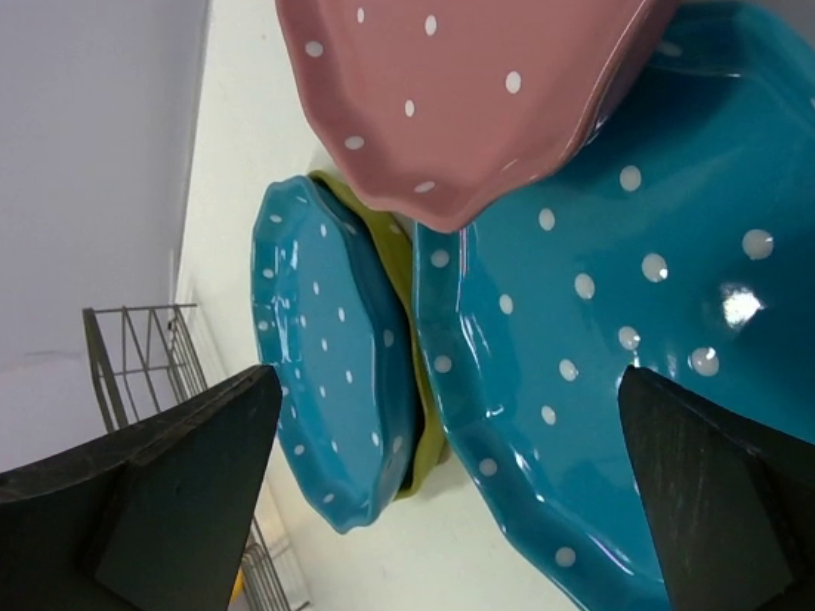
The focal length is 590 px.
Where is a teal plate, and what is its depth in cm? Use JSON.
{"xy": [330, 323], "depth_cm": 32.1}
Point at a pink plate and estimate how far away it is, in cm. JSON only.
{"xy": [459, 70], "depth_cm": 17.9}
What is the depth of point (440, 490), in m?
0.32
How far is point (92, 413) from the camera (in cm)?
84.4
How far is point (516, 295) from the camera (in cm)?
21.8
